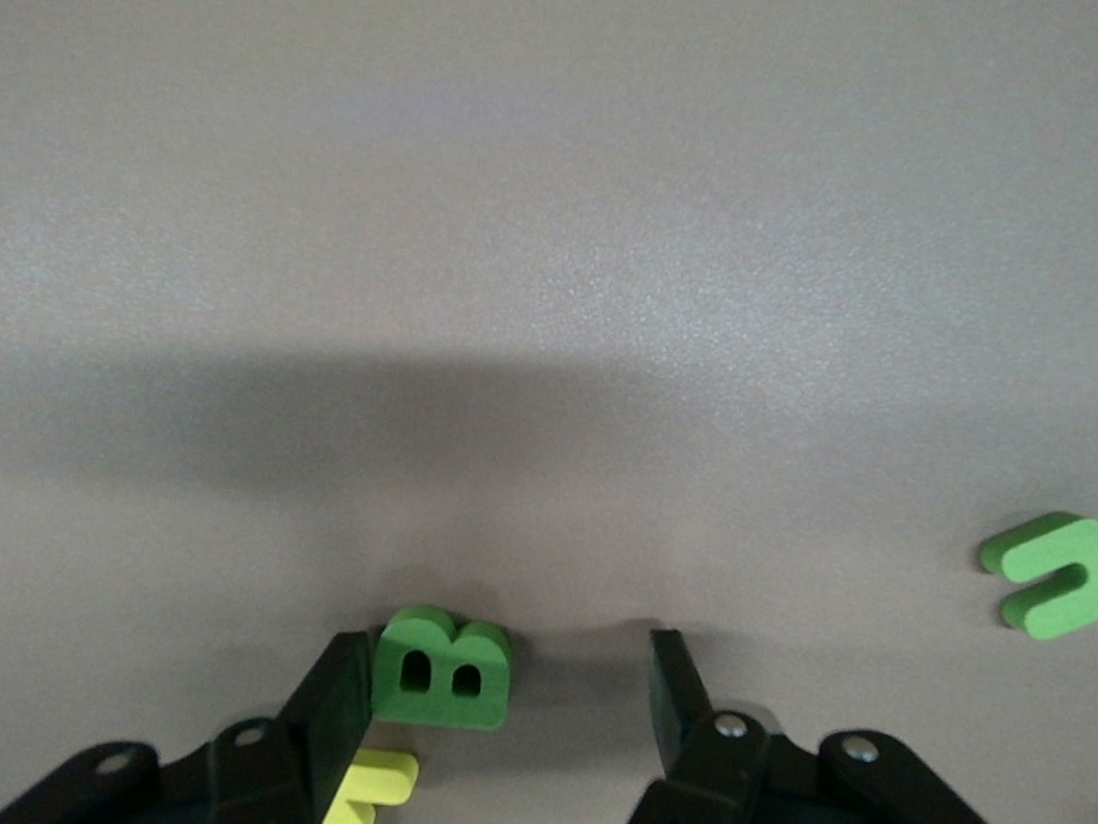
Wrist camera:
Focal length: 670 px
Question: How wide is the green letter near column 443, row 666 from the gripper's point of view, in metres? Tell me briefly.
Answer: 0.031 m wide.

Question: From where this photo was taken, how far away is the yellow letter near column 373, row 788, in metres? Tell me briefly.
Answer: 0.152 m from the camera.

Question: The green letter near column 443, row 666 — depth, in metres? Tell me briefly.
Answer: The green letter near column 443, row 666 sits about 0.150 m away.

